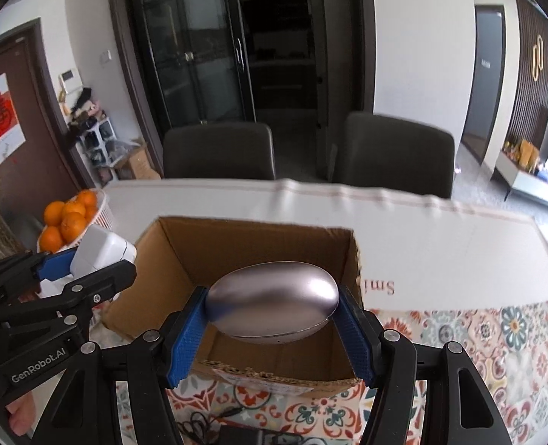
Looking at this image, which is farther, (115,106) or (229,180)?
(115,106)

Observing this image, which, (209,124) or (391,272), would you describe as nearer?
(391,272)

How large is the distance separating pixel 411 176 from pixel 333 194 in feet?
1.021

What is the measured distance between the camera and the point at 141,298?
23.8 cm

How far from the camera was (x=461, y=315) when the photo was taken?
0.267 metres

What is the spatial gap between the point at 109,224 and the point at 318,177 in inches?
61.12

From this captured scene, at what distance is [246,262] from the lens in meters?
0.293

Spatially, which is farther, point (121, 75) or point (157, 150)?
point (157, 150)

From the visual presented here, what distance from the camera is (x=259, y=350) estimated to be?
27.7 cm

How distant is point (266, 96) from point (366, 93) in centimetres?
231.5

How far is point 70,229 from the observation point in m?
0.359

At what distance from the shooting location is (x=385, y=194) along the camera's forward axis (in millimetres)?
490

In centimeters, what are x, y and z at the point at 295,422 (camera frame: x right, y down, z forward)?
(2.7, 24.5, 20.6)

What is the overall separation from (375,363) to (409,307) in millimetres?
311

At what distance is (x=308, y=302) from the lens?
0.091 m

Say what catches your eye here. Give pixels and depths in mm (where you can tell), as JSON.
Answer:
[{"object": "charger brick", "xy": [245, 442]}, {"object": "silver egg-shaped case", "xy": [273, 302], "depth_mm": 90}, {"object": "patterned bench cloth", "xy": [494, 347]}]

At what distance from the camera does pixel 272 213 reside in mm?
483

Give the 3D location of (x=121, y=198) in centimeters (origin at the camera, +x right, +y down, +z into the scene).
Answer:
(-46.8, -7.8, 60.2)
